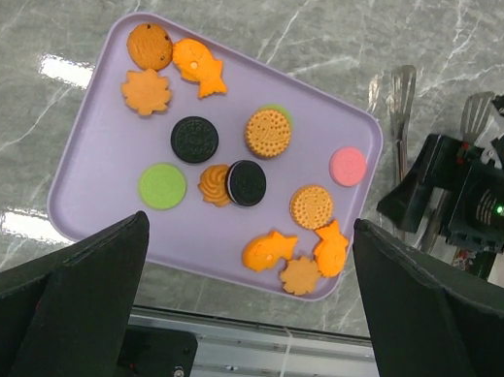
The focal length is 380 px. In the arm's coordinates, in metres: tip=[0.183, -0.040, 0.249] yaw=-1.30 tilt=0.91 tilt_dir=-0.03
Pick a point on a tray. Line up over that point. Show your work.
Tray: at (102, 148)
Where the gripper would land: (176, 191)
Gap right in the image ~ -0.067 m
Gap up in the image ~ 0.040 m
Image right, in the arm's axes = (cos(yaw), sin(yaw)) = (cos(-1.30), sin(-1.30)) = (0.267, -0.964)
Image up, in the arm's axes = (-sin(yaw), cos(yaw)) = (0.964, 0.267)
Move = gap right * image right + gap up * image up = -0.067 * (0.267, -0.964) + 0.040 * (0.964, 0.267) = (0.021, 0.075) m
Target = tip + move = (0.183, -0.040) + (0.021, 0.075) = (0.204, 0.035) m
Distance to move = sqrt(0.021**2 + 0.075**2) = 0.078 m
Already lined up (within 0.02 m)? 0.078 >= 0.02, so no
